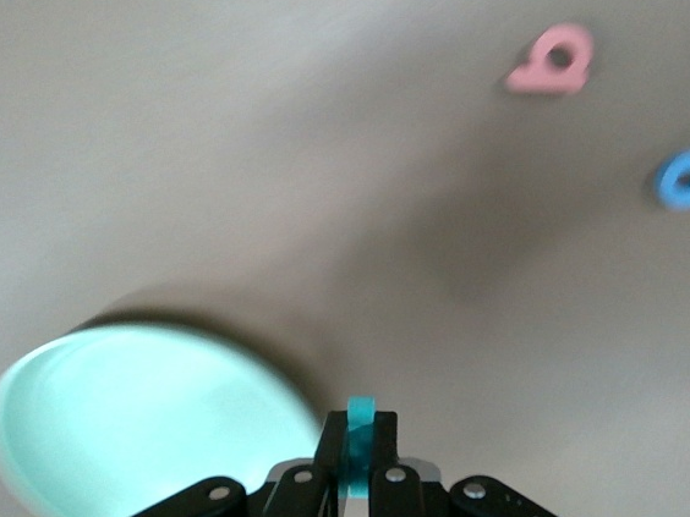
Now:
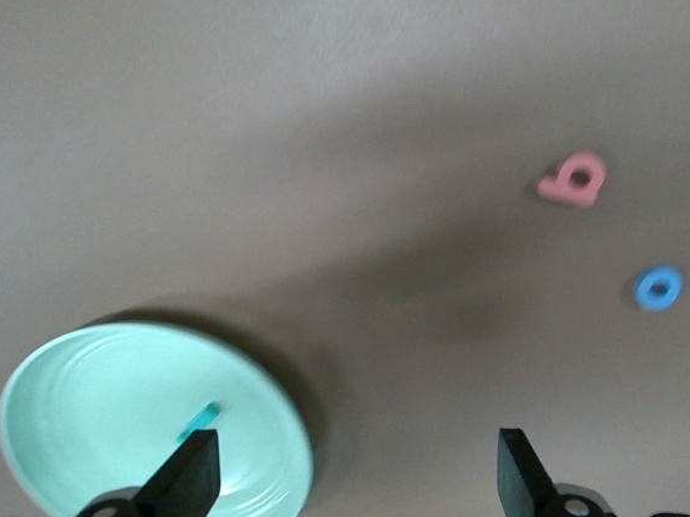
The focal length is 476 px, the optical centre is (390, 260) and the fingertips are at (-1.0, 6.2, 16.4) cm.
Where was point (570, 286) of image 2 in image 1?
[577, 198]
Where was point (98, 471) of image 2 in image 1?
[109, 485]
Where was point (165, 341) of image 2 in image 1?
[156, 342]
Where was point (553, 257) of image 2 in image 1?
[548, 165]
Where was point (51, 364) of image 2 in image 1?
[40, 375]
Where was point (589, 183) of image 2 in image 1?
[573, 62]
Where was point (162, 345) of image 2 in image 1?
[154, 346]
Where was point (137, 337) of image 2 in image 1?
[126, 340]
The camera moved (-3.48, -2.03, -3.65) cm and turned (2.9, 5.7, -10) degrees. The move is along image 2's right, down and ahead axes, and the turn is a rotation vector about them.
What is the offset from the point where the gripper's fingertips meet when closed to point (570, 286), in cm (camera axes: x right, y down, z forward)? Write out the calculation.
Match in image 1: (577, 198)
Lens distortion: small
Corrected for the turn = (577, 198) rotated by (-2.9, -5.7, 10) degrees = (529, 252)
Shift in x = 529 − 570 = -41 px
Pixels from centre = 529 − 390 = 139 px
Depth = (focal length × move right − pixels from centre × move ahead) ÷ shift = (476 × (-3.48) − 139 × (-3.65)) ÷ (-41) = (-1656.48 − (-507.35)) ÷ (-41) = -1149.13 ÷ (-41) = 28.0 cm
Right of the camera = (x − centre x) × depth ÷ focal length = (570 − 390) × 28.0 ÷ 476 = 10.6 cm
Down from the camera = (y − centre y) × depth ÷ focal length = (286 − 260) × 28.0 ÷ 476 = 1.5 cm
Offset = (right, down, depth) − fingertips = (10.6, 1.5, 28.0) − (-1.0, 6.2, 16.4) = (11.6, -4.7, 11.6) cm
Between the fingers? no
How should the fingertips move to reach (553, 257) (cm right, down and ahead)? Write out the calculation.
Match in image 1: (548, 165)
Lens distortion: small
Corrected for the turn = (548, 165) rotated by (-2.9, -5.7, 10) degrees = (508, 216)
Shift in x = 508 − 553 = -45 px
Pixels from centre = 508 − 390 = 118 px
Depth = (focal length × move right − pixels from centre × move ahead) ÷ shift = (476 × (-3.48) − 118 × (-3.65)) ÷ (-45) = (-1656.48 − (-430.7)) ÷ (-45) = -1225.78 ÷ (-45) = 27.2 cm
Right of the camera = (x − centre x) × depth ÷ focal length = (553 − 390) × 27.2 ÷ 476 = 9.3 cm
Down from the camera = (y − centre y) × depth ÷ focal length = (257 − 260) × 27.2 ÷ 476 = -0.2 cm
Offset = (right, down, depth) − fingertips = (9.3, -0.2, 27.2) − (-1.0, 6.2, 16.4) = (10.3, -6.4, 10.8) cm
Between the fingers? no
